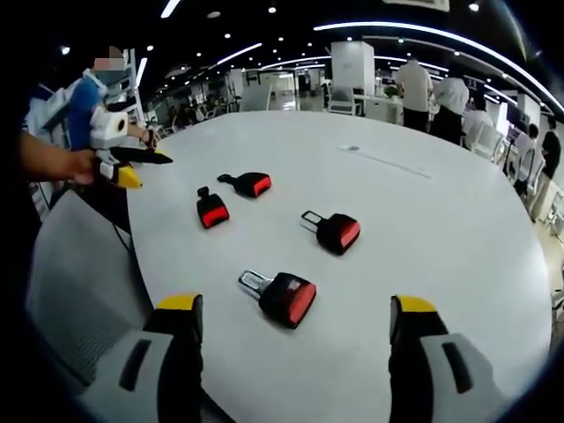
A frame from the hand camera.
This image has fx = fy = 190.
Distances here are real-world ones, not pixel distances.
How far is point (183, 94) from point (357, 137)?
6.612 m
What's the z-distance of point (191, 307) from the camera?
0.086 m
Estimate depth: point (183, 94).
4.537 m
Tell me the distance from the viewpoint to point (265, 171).
0.442 m
How far into the scene is point (307, 126), counting from the camera?
0.768 m
